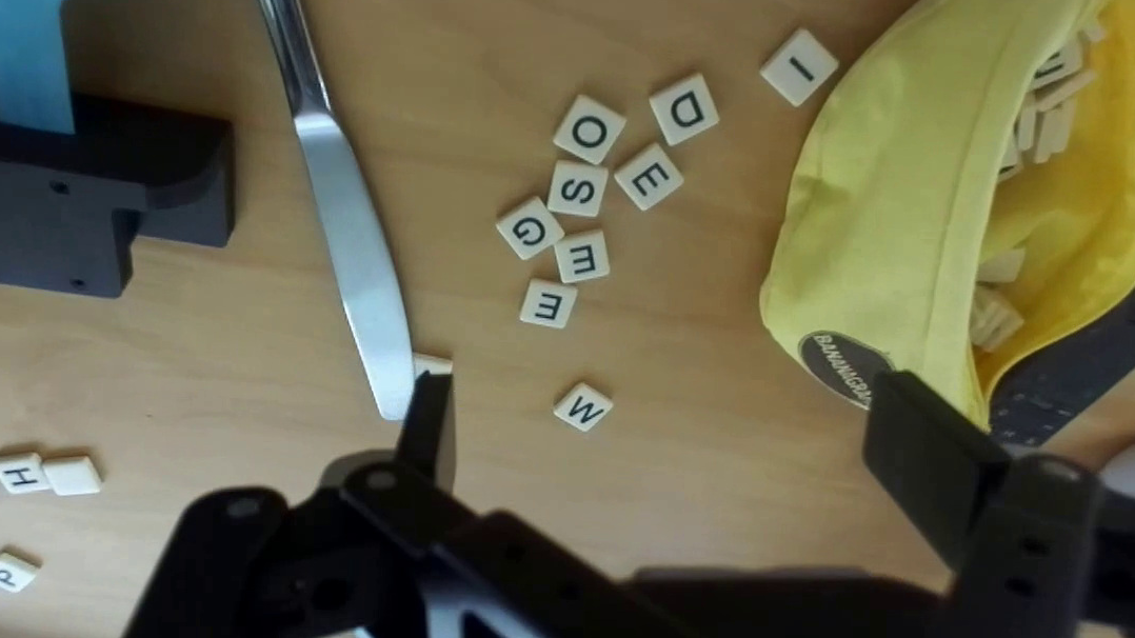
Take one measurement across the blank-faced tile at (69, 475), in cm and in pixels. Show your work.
Physical size ≈ 2.2 cm
Endpoints: (47, 479), (98, 472)
Size in the image = √((98 − 47)² + (479 − 472)²) = 51 px
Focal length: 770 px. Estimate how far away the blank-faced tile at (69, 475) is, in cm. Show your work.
Distance = focal length × physical size / size in the image = 770 × 2.2 / 51 = 33.2 cm
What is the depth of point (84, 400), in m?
0.313
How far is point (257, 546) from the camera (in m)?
0.098
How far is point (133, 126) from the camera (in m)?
0.230
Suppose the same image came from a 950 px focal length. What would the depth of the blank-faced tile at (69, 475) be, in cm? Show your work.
Distance = focal length × physical size / size in the image = 950 × 2.2 / 51 = 41.0 cm
